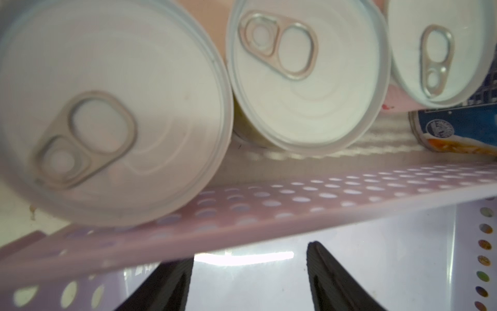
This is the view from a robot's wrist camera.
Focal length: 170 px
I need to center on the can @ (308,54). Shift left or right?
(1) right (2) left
1
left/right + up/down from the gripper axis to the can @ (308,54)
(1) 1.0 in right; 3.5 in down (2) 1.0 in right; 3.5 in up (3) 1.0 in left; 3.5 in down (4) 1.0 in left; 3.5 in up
2
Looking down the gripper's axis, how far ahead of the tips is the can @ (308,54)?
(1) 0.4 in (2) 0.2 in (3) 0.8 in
3
